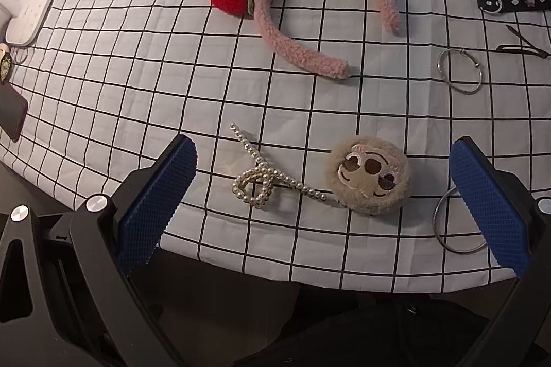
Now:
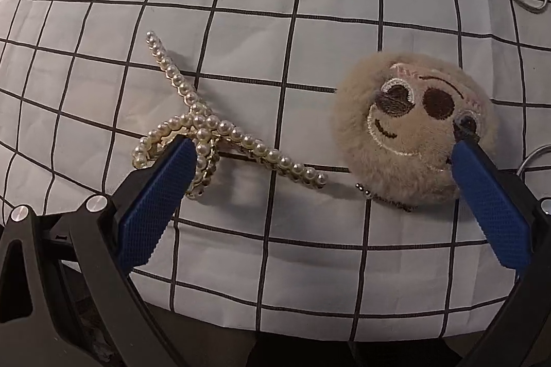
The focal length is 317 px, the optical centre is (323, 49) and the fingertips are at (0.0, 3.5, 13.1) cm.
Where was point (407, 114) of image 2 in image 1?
[356, 170]
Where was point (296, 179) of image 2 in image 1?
[312, 197]
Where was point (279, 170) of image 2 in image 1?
[303, 192]
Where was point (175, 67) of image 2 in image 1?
[246, 139]
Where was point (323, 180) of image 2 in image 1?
[324, 197]
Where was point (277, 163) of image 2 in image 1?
[302, 189]
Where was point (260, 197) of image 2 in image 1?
[294, 207]
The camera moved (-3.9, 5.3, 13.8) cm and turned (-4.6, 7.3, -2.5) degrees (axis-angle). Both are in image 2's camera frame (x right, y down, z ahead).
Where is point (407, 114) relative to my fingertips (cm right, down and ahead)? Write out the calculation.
Same point in image 1: (356, 170)
Lens distortion: small
With the camera's turn undone = (356, 170) rotated by (4.6, -7.3, 2.5) degrees = (311, 142)
Disparity in x = 311 - 407 = -96 px
Pixels from centre = 311 - 323 = -12 px
Depth = (focal length * move right - pixels from centre * move ahead) / disparity = (317 * (-3.9) - (-12) * 13.8) / (-96) = (-1236.3 - (-165.6)) / (-96) = -1070.7 / (-96) = 11.2 cm
Right of the camera ≈ 3.1 cm
Down from the camera ≈ 2.4 cm
Offset = (right, down, depth) - fingertips = (3.1, 2.4, 11.2) - (0.0, 3.5, 13.1) = (3.1, -1.1, -1.9) cm
Between the fingers? maybe
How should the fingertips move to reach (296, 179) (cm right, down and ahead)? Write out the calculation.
Same point in image 1: (312, 197)
Lens distortion: noticeable, but triangulation still works here
With the camera's turn undone = (312, 197) rotated by (4.6, -7.3, 2.5) degrees = (266, 167)
Disparity in x = 266 - 296 = -30 px
Pixels from centre = 266 - 323 = -57 px
Depth = (focal length * move right - pixels from centre * move ahead) / disparity = (317 * (-3.9) - (-57) * 13.8) / (-30) = (-1236.3 - (-786.6)) / (-30) = -449.7 / (-30) = 15.0 cm
Right of the camera ≈ -1.4 cm
Down from the camera ≈ 6.6 cm
Offset = (right, down, depth) - fingertips = (-1.4, 6.6, 15.0) - (0.0, 3.5, 13.1) = (-1.4, 3.1, 1.9) cm
Between the fingers? no
